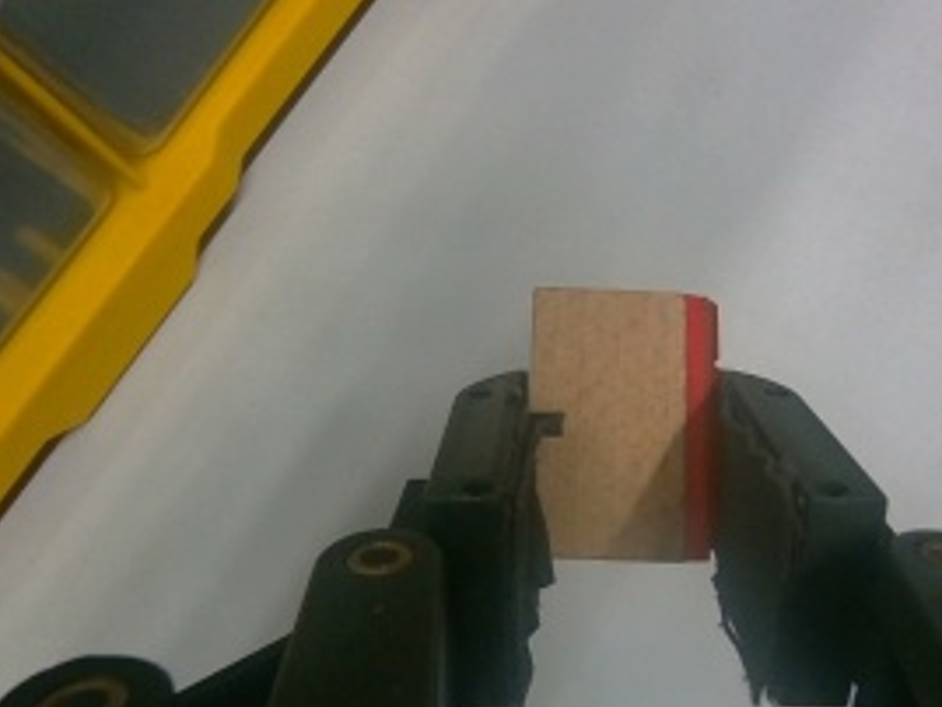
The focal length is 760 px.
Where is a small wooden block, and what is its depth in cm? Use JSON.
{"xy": [614, 421], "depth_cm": 8.8}
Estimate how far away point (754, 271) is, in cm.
19.9
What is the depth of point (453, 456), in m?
0.079
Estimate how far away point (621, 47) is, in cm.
21.5
